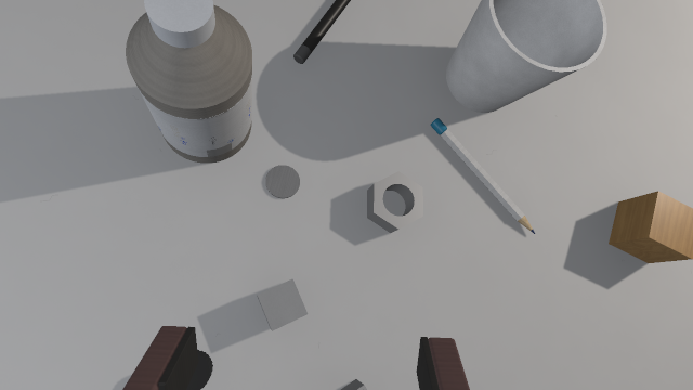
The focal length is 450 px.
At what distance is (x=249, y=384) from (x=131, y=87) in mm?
230

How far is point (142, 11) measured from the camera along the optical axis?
349 mm

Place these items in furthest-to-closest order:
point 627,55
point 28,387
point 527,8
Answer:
point 627,55, point 527,8, point 28,387

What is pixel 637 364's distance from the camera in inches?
14.47

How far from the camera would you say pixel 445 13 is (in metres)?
0.408

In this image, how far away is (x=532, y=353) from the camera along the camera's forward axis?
0.351 metres

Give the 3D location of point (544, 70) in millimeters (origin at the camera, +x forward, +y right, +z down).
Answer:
(296, 130, -82)

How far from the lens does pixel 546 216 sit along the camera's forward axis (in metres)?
0.382

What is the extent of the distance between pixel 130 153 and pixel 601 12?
13.69 inches

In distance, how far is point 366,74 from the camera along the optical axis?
0.377 meters

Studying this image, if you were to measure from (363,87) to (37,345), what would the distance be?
29.3 cm

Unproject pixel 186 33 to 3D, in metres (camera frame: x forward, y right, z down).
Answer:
(0.204, -0.072, -0.073)

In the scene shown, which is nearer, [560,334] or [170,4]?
[170,4]

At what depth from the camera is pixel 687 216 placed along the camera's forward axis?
1.184 ft

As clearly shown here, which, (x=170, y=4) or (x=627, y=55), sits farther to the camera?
(x=627, y=55)

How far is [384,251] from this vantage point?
34.5 cm

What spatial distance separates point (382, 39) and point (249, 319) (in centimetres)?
25.3
